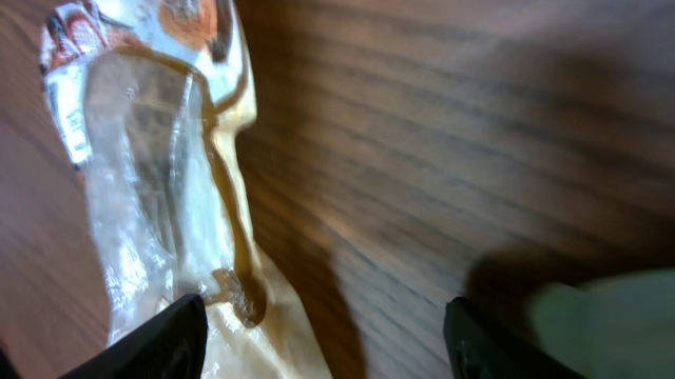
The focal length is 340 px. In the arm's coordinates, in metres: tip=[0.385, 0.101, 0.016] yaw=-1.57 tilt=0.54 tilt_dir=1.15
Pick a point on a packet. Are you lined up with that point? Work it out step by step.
Packet: at (146, 64)
Spot straight below the gripper: (366, 279)
Error right in the picture: about -0.077 m
Error up in the picture: about 0.071 m
Picture right, in the arm's axes = (cos(yaw), sin(yaw)) = (cos(-1.57), sin(-1.57)) = (0.001, -1.000)
Picture up, in the arm's axes = (-sin(yaw), cos(yaw)) = (1.000, 0.001)
Move = error right * picture right + error up * picture up = -0.077 * (0.001, -1.000) + 0.071 * (1.000, 0.001) = (0.071, 0.077) m
New position = tip + move = (0.385, 0.101) + (0.071, 0.077) = (0.456, 0.178) m
Distance to move = sqrt(0.071^2 + 0.077^2) = 0.105 m
Lined up (within 0.02 m)? 0.105 >= 0.02, so no
